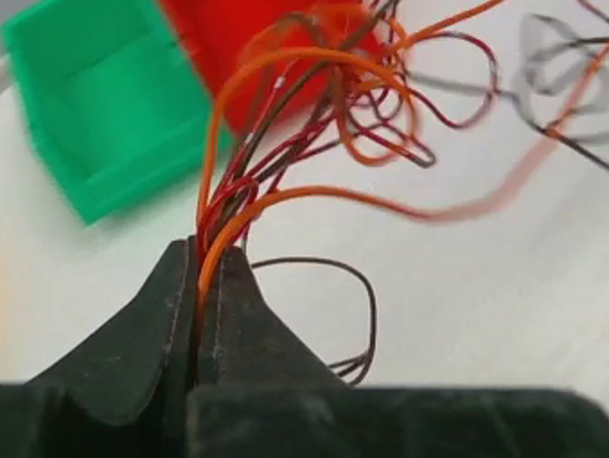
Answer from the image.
Estimate the distance from the camera to pixel (286, 315).
=> 43.8 centimeters.
Estimate the distance from the camera to pixel (358, 264).
=> 44.0 centimeters.
Estimate the distance from the camera to pixel (99, 243).
=> 50.0 centimeters.
